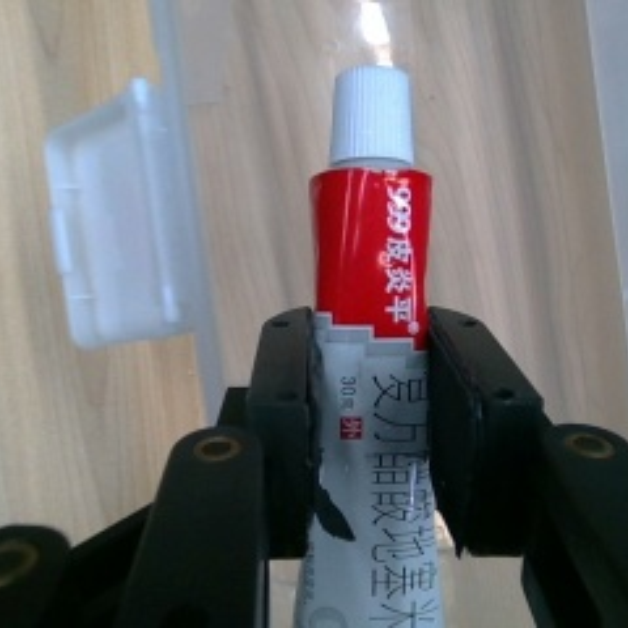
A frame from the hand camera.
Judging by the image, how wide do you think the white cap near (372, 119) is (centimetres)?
1.2
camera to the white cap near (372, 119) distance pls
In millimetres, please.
88
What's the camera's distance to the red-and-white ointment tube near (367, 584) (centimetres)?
8.5
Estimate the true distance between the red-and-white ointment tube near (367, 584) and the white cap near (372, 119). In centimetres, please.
7.1
